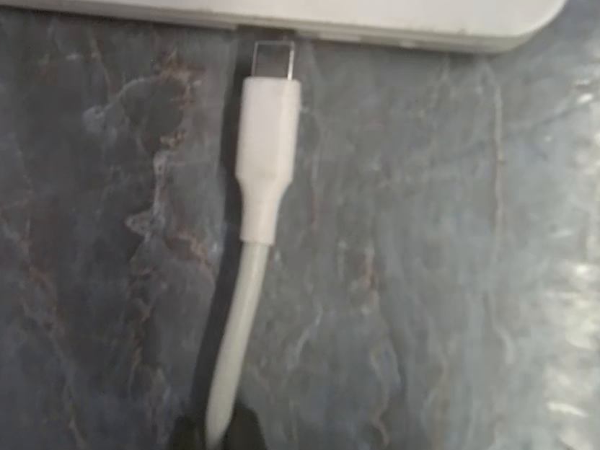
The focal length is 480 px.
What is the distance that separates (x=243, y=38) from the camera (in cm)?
10.0

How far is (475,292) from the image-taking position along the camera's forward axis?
0.328 ft

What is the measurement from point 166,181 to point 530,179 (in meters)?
0.070

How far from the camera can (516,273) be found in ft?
0.326

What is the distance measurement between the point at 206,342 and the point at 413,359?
0.040 m

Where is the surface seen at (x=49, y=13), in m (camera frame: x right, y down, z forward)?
(-0.059, -0.047, 0.102)

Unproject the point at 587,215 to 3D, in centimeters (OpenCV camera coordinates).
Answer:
(4.9, -0.2, 9.9)

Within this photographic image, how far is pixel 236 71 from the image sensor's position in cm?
10.1

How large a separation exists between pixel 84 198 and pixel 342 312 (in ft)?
0.197

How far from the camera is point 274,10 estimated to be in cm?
9.2

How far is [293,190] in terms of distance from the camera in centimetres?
10.1

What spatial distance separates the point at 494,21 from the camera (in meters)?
0.092

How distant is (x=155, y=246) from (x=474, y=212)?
0.063m

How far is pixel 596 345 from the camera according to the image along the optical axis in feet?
0.326

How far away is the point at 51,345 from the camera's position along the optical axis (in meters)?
0.105

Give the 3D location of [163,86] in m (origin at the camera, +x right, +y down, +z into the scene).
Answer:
(-0.030, -0.029, 0.102)

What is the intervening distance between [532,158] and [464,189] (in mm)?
13

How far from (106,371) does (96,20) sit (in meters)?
0.074
